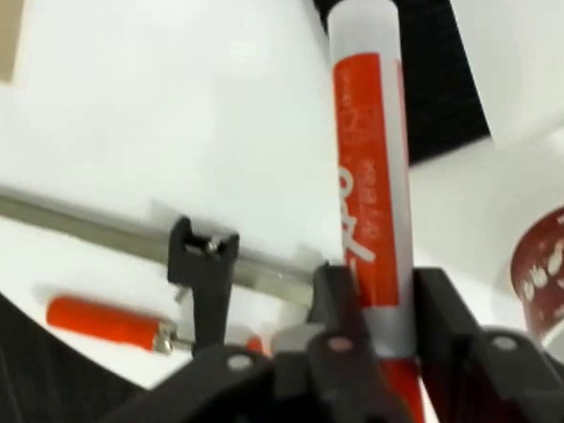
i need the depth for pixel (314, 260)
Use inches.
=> It's about 17.9 in away.
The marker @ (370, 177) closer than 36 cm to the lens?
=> yes
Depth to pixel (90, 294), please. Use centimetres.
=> Pixel (90, 294) sits about 50.4 cm away.
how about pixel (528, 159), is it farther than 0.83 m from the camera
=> no
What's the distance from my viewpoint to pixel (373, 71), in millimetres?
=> That's 171 mm.
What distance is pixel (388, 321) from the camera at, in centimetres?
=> I'd estimate 15.9 cm.
